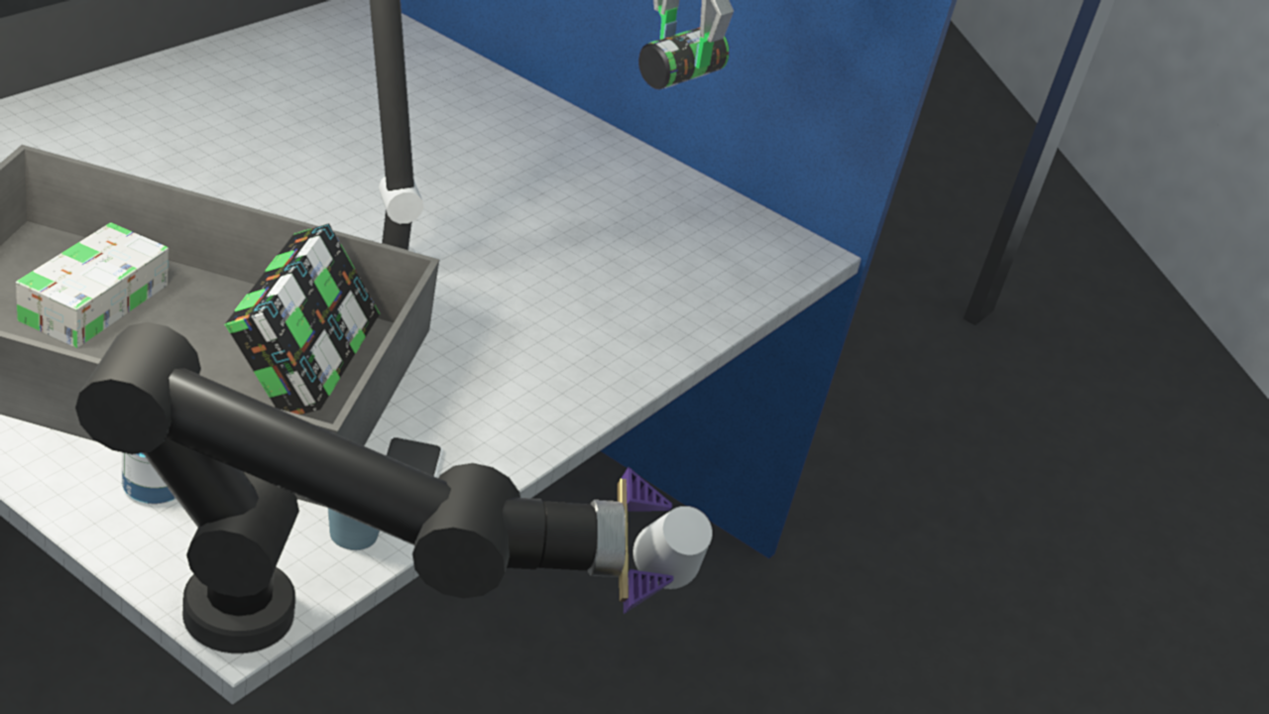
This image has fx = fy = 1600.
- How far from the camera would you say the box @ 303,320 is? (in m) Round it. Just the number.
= 2.0
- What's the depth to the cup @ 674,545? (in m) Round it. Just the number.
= 1.6
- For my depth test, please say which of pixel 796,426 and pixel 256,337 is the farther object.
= pixel 796,426
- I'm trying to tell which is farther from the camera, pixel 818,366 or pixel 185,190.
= pixel 818,366
